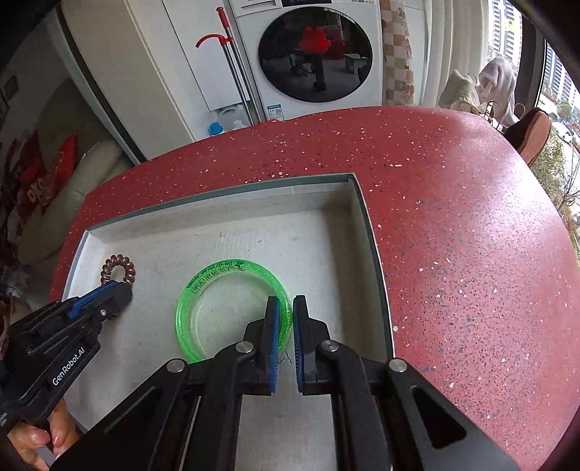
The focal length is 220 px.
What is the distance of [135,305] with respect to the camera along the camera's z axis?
160 mm

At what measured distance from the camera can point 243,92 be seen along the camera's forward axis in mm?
689

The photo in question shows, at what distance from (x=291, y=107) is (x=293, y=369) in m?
1.090

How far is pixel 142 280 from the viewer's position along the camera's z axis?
0.171m

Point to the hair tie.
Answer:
(118, 266)

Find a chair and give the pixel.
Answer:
[533, 134]

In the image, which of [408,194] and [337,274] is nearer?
[337,274]

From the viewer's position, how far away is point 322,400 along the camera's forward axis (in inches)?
4.10

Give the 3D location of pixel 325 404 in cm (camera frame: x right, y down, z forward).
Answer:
(2.4, 9.0, 10.3)

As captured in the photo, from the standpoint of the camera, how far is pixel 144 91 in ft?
1.730

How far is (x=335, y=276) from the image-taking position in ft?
0.460

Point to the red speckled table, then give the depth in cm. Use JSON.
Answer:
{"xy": [471, 225], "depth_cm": 13.9}

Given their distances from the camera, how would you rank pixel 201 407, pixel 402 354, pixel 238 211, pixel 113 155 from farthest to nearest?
pixel 113 155, pixel 238 211, pixel 402 354, pixel 201 407

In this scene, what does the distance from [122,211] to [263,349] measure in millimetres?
284

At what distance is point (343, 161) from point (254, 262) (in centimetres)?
13.3

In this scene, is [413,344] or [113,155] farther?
[113,155]

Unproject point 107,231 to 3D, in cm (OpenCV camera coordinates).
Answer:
(-19.7, -1.8, 19.1)

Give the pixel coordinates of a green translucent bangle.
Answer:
(207,283)

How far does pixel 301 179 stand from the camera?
5.78 inches

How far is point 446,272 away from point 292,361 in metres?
0.122

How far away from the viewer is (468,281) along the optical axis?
0.394 feet
